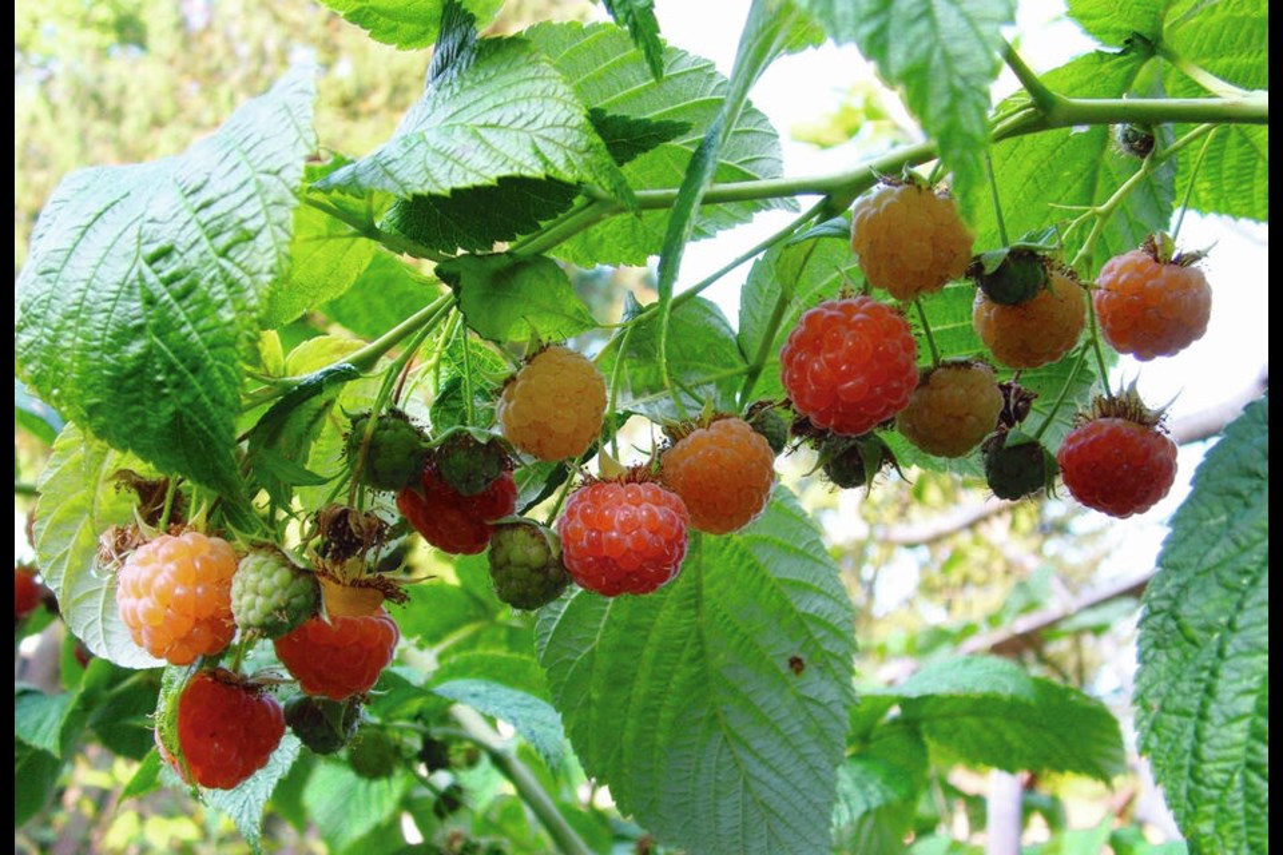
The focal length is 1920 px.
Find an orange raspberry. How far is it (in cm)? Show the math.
Location: (179, 596)
Opposite edges: (170, 661), (189, 532)
Apparent size = √((189 - 170)² + (661 - 532)²) = 130 px
True size ≈ 1.9 cm
Depth = focal length · true size / apparent size = 1920 · 1.9 / 130 = 28.1 cm
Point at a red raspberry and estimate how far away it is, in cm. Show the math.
Location: (850, 365)
Opposite edges: (798, 412), (902, 315)
Apparent size = √((902 - 798)² + (412 - 315)²) = 142 px
True size ≈ 2.1 cm
Depth = focal length · true size / apparent size = 1920 · 2.1 / 142 = 28.4 cm
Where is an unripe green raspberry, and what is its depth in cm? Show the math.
Location: (271, 593)
Opposite edges: (237, 571), (308, 617)
Apparent size = √((308 - 237)² + (617 - 571)²) = 85 px
True size ≈ 1.2 cm
Depth = focal length · true size / apparent size = 1920 · 1.2 / 85 = 27.1 cm
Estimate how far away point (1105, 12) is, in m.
0.325
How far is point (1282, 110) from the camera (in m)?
0.274
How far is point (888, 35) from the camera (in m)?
0.234
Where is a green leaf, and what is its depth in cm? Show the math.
Location: (167, 285)
Opposite edges: (95, 433), (292, 72)
Apparent size = √((292 - 95)² + (433 - 72)²) = 411 px
True size ≈ 5.6 cm
Depth = focal length · true size / apparent size = 1920 · 5.6 / 411 = 26.2 cm
